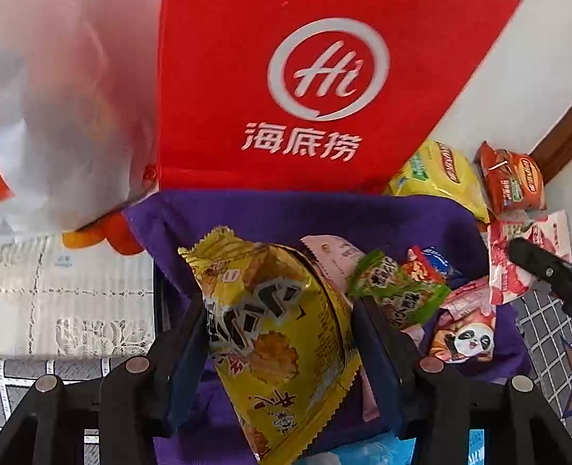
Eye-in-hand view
how far away is the spot at pixel 206,147 from the camera in this shot
Tell me briefly.
Around 0.237 meters.
Estimate depth: the yellow cracker packet located at 279,323. Tell me briefly. Not visible? Then just say N/A.
Its depth is about 0.096 meters.
Locate a red paper bag with one point. Not visible? Then just say N/A.
315,38
Depth estimate for the spot at pixel 418,407, please. Tell me briefly.
0.066 meters from the camera.
Find a green packet. Give the pixel, then the depth in m. Not visible? Then just say N/A.
399,285, 0.236 meters
